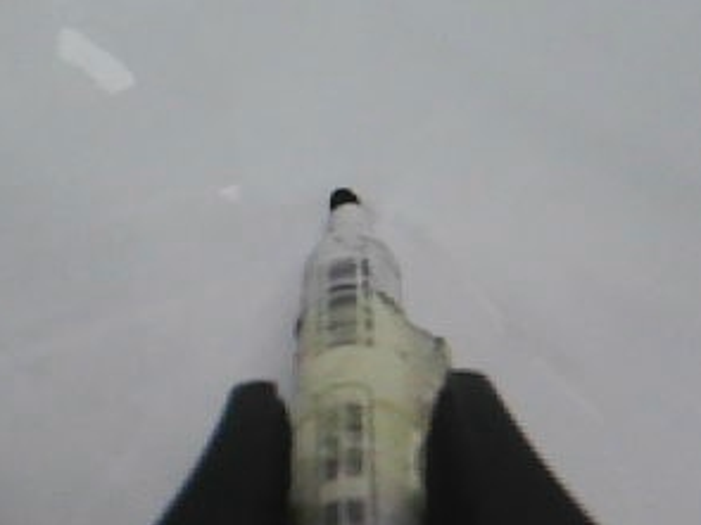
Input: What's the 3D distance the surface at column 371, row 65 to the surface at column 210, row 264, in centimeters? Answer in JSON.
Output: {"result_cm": 4.5}
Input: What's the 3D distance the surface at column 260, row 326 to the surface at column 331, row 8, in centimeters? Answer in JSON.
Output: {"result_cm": 5.7}
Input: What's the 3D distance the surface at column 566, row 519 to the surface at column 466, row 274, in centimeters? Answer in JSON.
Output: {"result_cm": 10.1}
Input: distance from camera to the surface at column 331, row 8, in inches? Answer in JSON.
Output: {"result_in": 8.0}
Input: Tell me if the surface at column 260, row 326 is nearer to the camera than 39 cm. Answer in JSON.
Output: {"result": true}
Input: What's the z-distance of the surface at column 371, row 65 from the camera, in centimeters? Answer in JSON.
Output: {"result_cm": 20.0}
